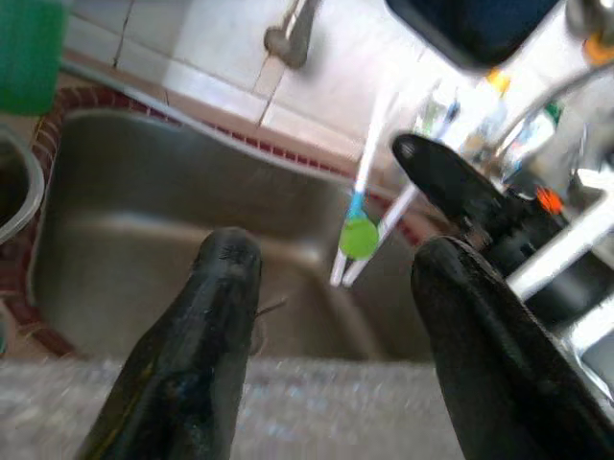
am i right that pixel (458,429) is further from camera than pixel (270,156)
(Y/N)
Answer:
N
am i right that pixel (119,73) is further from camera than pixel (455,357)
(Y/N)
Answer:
Y
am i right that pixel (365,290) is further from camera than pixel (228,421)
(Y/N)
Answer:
Y
